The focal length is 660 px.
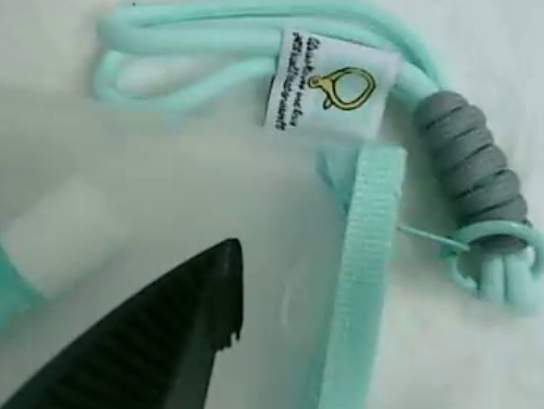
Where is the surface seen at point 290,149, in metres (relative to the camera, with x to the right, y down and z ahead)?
(0.005, -0.014, 0.163)

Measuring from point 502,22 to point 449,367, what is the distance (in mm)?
86

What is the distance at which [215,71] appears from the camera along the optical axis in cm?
16.4

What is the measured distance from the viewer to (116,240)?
0.517 ft

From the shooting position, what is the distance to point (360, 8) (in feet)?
0.54

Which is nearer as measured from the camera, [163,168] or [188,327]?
[188,327]

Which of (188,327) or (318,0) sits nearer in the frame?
(188,327)

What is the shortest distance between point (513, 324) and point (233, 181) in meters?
0.07

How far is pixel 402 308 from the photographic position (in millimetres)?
159

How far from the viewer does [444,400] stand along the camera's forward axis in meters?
0.16

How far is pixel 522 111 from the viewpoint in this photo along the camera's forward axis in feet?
0.54

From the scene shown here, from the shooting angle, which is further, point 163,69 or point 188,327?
point 163,69

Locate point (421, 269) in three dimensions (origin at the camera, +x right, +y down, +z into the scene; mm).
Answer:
(36, 16, 160)

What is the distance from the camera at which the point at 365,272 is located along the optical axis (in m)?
0.15

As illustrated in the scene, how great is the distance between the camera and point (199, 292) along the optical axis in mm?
120

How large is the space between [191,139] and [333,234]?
0.04 m

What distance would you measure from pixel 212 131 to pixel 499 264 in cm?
7.5
